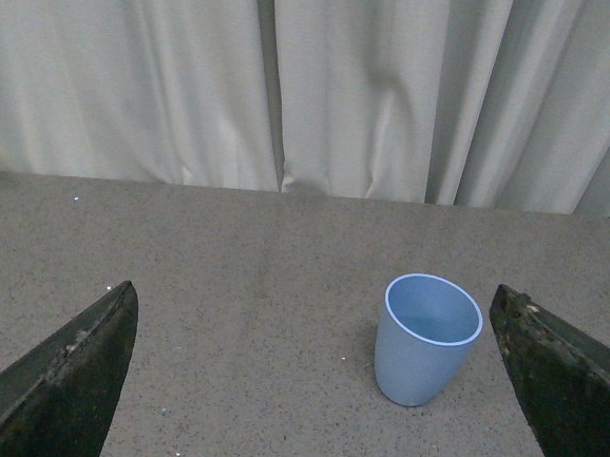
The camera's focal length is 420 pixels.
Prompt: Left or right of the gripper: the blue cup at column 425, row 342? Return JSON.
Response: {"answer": "right"}

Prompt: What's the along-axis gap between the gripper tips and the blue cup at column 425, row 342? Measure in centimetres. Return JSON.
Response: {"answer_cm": 14.6}

